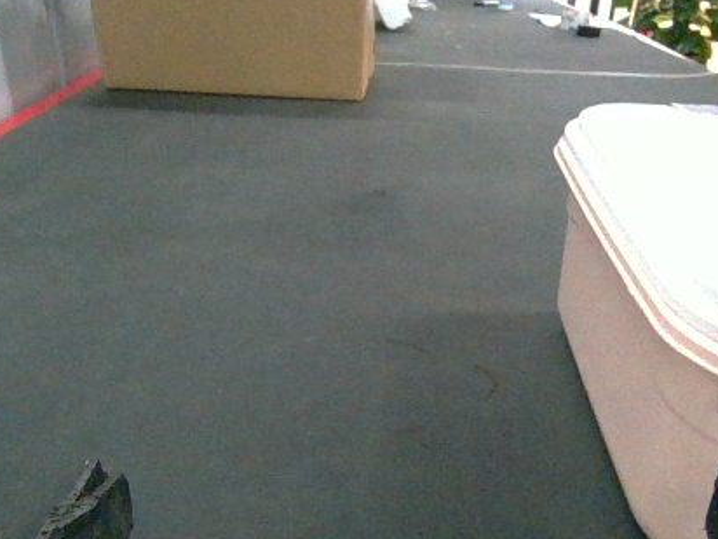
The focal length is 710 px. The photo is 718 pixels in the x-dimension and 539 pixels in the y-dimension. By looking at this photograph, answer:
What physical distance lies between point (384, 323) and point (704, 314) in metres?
0.31

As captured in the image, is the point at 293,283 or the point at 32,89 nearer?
the point at 293,283

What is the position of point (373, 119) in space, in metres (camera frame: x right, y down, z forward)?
(0.022, -0.235, 1.131)

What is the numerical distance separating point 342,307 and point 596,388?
0.730 feet

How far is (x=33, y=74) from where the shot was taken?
1.21m

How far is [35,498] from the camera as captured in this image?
38.1 cm

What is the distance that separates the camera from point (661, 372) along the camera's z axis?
1.034ft

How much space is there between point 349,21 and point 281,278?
26.82 inches

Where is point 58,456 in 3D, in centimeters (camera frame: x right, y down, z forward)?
(-18.1, 11.3, 41.1)

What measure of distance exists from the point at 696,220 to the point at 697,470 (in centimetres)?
11.9

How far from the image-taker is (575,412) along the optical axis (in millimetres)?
460

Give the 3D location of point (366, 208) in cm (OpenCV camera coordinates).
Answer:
(0.8, -6.7, 79.4)

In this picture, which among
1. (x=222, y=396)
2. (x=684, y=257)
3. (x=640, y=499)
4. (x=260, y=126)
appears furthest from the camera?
(x=260, y=126)

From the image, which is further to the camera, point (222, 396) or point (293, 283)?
point (293, 283)

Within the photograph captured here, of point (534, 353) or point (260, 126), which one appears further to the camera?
point (260, 126)

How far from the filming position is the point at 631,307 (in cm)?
35.4

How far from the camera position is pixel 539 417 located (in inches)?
17.87

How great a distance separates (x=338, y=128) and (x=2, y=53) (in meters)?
0.54

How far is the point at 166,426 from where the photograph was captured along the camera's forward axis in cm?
43.9

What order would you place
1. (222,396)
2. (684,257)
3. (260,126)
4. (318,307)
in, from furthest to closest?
(260,126)
(318,307)
(222,396)
(684,257)

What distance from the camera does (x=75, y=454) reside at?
0.41m

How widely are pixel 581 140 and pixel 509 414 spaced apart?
0.18 m

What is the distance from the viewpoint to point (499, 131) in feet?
3.57
